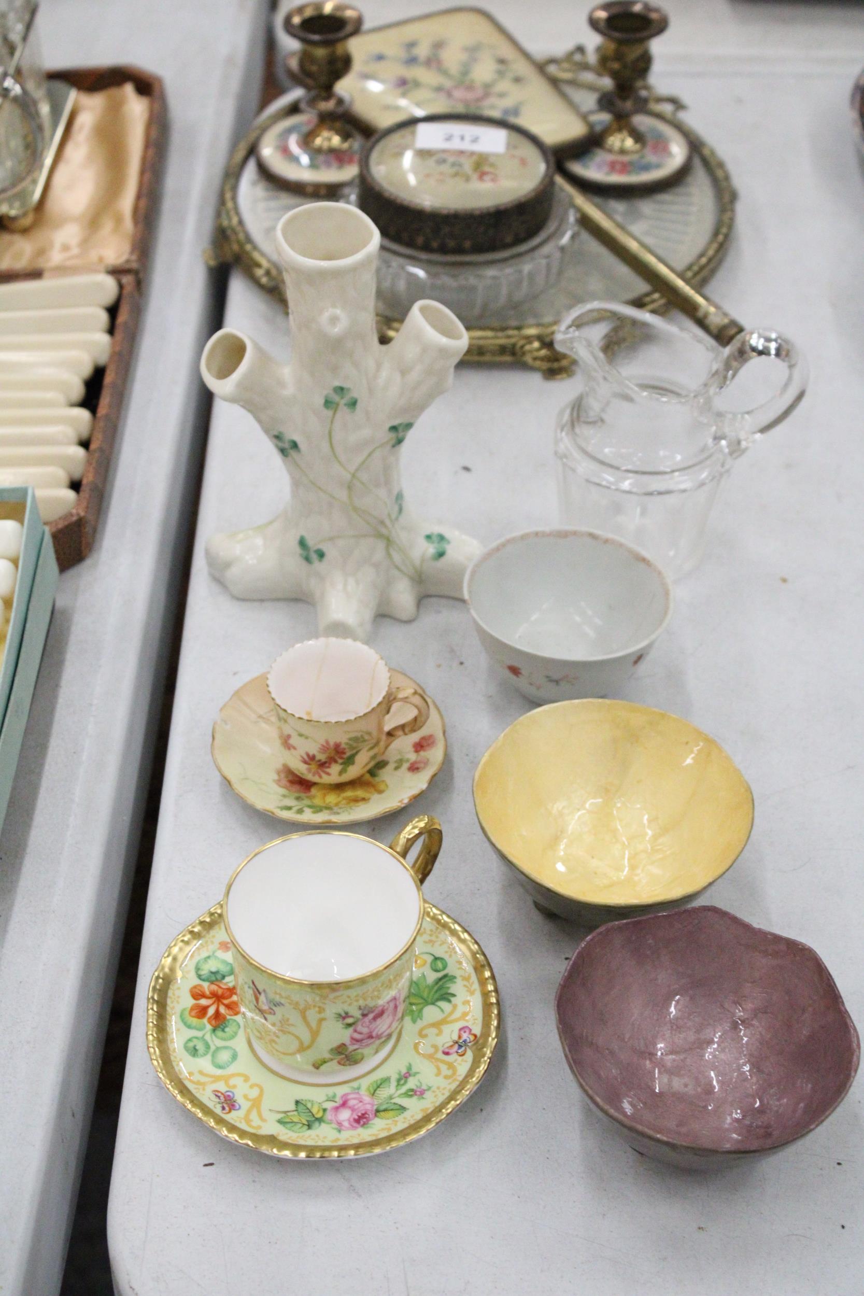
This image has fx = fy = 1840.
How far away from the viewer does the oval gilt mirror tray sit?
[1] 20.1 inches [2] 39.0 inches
[2] 39.0 inches
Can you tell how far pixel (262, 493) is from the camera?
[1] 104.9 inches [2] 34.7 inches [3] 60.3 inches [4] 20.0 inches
[2] 34.7 inches
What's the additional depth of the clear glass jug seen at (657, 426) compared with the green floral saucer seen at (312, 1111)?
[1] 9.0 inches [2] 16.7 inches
[1] 9.0 inches
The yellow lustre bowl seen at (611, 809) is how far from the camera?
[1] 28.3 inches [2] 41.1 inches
[1] 28.3 inches
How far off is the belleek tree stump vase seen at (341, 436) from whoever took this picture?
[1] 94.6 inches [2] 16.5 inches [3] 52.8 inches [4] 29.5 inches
[4] 29.5 inches
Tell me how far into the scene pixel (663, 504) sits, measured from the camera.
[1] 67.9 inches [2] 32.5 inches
[2] 32.5 inches
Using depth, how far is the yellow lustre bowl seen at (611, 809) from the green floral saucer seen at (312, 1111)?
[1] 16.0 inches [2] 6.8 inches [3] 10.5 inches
[2] 6.8 inches
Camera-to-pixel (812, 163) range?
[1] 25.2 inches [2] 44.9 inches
[2] 44.9 inches
